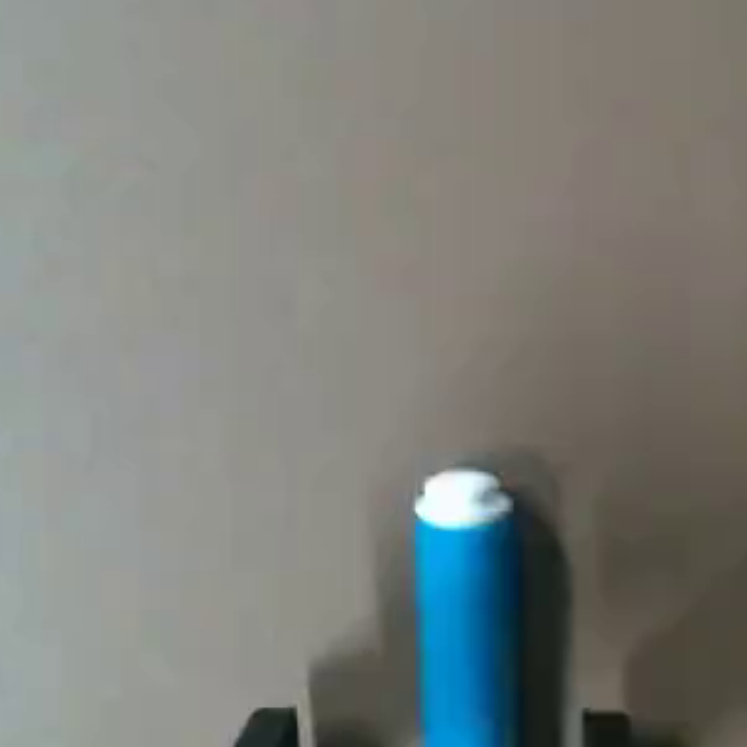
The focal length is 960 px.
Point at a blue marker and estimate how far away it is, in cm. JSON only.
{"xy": [470, 554], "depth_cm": 14.3}
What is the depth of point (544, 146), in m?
0.147
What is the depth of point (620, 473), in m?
0.154
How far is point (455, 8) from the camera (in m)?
0.144
